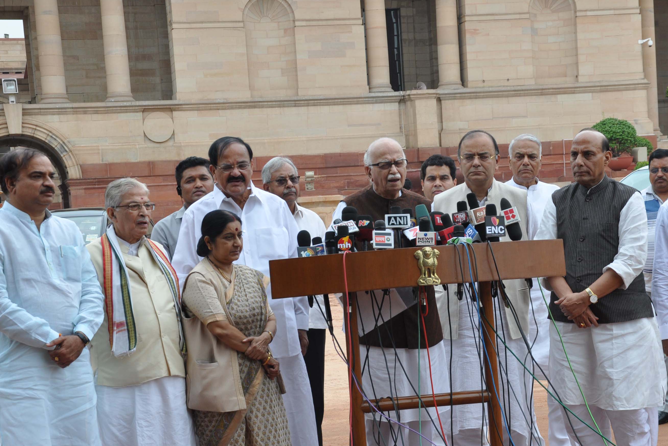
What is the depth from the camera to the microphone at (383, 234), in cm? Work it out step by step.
Edges: (382, 220), (382, 248)
Physical size across the line of sight ≈ 13.4 cm
Size in the image = 248 - 220 = 28 px
Focal length ≈ 820 px
Distance from the camera = focal length · physical size / size in the image = 820 · 13.4 / 28 = 392.4 cm
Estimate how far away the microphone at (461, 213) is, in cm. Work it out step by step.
Edges: (465, 200), (465, 226)
Physical size across the line of sight ≈ 12.9 cm
Size in the image = 226 - 200 = 26 px
Distance from the camera = focal length · physical size / size in the image = 820 · 12.9 / 26 = 406.8 cm
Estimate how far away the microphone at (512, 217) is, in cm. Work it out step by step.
Edges: (505, 198), (517, 240)
Physical size across the line of sight ≈ 21.5 cm
Size in the image = √((517 - 505)² + (240 - 198)²) = 44 px
Distance from the camera = focal length · physical size / size in the image = 820 · 21.5 / 44 = 400.7 cm
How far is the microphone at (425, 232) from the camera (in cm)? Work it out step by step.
Edges: (426, 215), (427, 246)
Physical size across the line of sight ≈ 13.9 cm
Size in the image = √((427 - 426)² + (246 - 215)²) = 31 px
Distance from the camera = focal length · physical size / size in the image = 820 · 13.9 / 31 = 367.7 cm
